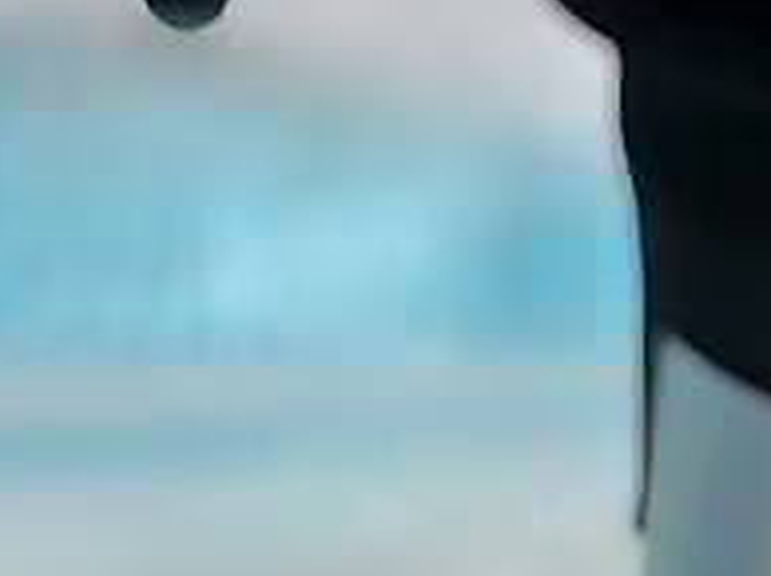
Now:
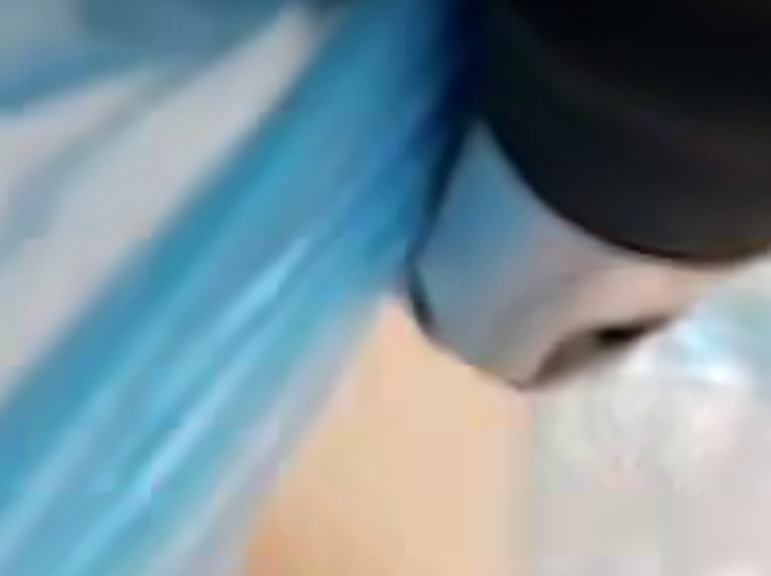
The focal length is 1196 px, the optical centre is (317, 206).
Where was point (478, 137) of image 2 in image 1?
on the gripper
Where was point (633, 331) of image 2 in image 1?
on the gripper
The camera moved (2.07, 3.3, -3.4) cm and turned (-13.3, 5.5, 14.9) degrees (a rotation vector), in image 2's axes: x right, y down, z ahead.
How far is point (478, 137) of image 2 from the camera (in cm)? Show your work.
Same point in image 1: it moves with the camera, so can't triangulate
Estimated depth ≈ 7.7 cm
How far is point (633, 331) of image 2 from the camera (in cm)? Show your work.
Same point in image 1: it moves with the camera, so can't triangulate
Estimated depth ≈ 8.5 cm
